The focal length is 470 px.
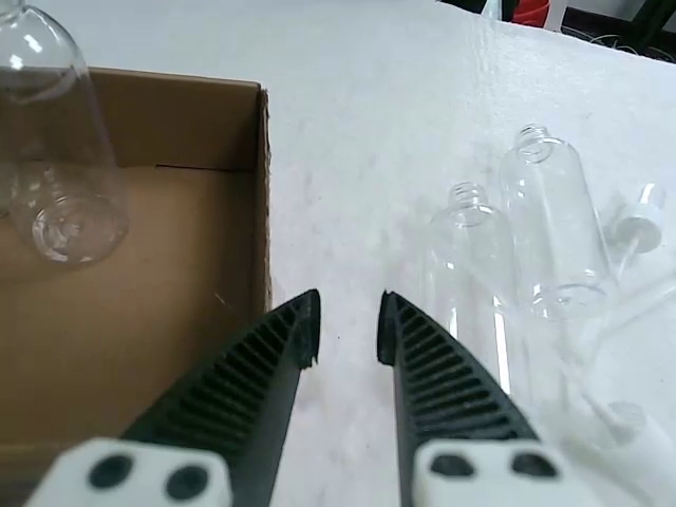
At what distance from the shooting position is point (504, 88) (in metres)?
0.383

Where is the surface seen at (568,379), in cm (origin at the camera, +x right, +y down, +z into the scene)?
(10.5, 5.9, 22.5)

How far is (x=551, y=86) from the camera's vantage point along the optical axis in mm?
400

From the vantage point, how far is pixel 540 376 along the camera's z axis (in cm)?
22.3

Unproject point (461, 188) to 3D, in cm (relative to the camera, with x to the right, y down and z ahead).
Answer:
(7.1, -4.1, 29.8)

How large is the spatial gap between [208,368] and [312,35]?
0.340 metres

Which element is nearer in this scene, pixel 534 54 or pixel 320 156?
pixel 320 156

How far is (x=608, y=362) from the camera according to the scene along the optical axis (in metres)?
0.236

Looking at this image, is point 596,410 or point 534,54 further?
point 534,54

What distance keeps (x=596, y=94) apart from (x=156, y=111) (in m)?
0.354

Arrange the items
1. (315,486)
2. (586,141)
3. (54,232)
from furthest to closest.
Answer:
1. (586,141)
2. (54,232)
3. (315,486)

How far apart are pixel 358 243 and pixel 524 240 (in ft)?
0.326

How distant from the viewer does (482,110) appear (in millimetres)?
358

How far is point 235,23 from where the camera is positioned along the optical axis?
1.210 ft

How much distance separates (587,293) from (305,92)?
0.718 feet

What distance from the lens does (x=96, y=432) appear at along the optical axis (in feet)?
0.597

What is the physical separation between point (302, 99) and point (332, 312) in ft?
0.546

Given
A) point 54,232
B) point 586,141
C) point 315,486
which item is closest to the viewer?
point 315,486

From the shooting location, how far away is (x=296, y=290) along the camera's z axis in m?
0.227

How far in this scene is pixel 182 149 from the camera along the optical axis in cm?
25.8

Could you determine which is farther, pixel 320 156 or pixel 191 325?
pixel 320 156

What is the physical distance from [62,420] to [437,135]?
0.875 feet

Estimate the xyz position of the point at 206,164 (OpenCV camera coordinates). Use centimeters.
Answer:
(-7.9, -5.1, 26.8)
